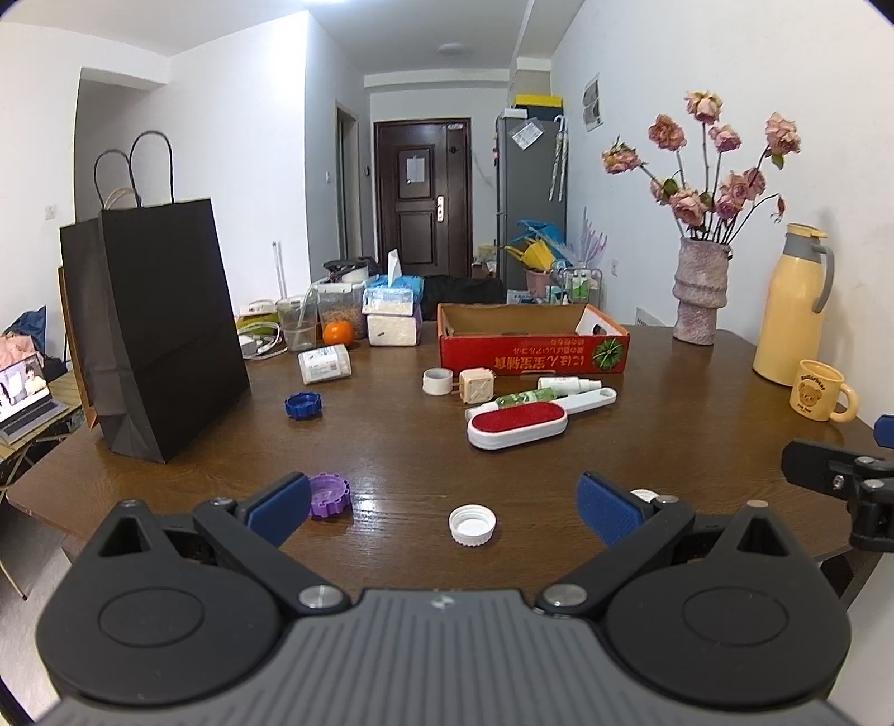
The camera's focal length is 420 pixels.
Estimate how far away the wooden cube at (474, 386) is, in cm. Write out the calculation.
Physical size ~ 5.1 cm
Opposite edges: (459, 386), (494, 386)
Size in the image = 494 - 459 = 35 px
Distance = focal length * physical size / size in the image = 420 * 5.1 / 35 = 61.2 cm
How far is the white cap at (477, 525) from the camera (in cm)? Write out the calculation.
Physical size ~ 4.3 cm
Opposite edges: (448, 525), (496, 525)
Size in the image = 496 - 448 = 48 px
Distance = focal length * physical size / size in the image = 420 * 4.3 / 48 = 37.6 cm
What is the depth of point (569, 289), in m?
2.29
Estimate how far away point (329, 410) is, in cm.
59.0
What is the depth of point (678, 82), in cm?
110.1
